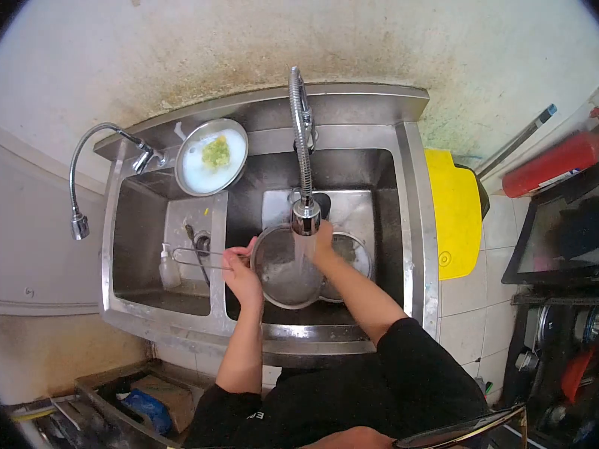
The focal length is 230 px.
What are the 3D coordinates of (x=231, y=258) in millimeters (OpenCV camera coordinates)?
(-117, 60, 385)

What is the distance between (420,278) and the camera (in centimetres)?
43.5

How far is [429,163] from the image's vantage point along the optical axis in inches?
25.91

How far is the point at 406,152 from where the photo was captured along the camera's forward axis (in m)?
0.48

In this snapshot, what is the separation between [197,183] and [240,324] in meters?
0.32

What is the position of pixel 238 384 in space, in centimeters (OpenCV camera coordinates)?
(-10.6, 27.5, 31.4)

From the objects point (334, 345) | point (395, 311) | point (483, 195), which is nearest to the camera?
point (395, 311)

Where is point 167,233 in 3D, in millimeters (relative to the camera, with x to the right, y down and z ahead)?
(-554, 40, 851)

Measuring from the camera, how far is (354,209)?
2.601 ft

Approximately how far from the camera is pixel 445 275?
2.135 feet

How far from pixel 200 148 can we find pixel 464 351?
6.011 ft

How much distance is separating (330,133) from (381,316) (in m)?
0.43

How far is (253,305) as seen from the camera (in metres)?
0.37

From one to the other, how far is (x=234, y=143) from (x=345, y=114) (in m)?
0.26

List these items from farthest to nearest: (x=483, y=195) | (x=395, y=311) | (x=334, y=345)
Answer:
1. (x=483, y=195)
2. (x=334, y=345)
3. (x=395, y=311)

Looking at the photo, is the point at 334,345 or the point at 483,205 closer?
the point at 334,345

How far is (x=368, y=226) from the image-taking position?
75.8 centimetres

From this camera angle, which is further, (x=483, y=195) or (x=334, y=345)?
(x=483, y=195)

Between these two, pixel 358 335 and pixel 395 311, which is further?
pixel 358 335

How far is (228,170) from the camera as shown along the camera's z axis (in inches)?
19.32

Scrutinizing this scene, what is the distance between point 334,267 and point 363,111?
355 millimetres

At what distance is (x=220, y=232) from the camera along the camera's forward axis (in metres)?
0.52

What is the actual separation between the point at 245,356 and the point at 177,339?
263mm
